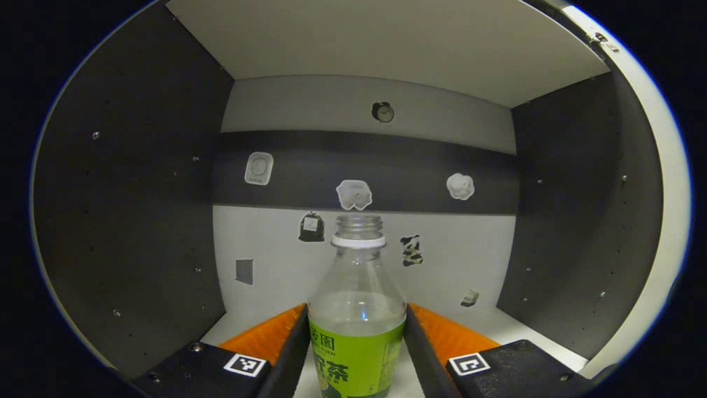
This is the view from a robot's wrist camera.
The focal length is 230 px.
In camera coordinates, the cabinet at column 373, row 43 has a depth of 20.4 cm.
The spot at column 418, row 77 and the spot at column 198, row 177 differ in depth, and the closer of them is the spot at column 198, row 177.
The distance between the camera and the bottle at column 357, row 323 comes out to 10.1 cm.
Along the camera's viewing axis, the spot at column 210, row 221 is 25.9 cm out.
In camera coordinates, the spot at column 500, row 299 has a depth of 30.7 cm.
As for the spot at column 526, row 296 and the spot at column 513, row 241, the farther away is the spot at column 513, row 241.
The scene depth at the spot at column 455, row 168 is 28.9 cm.
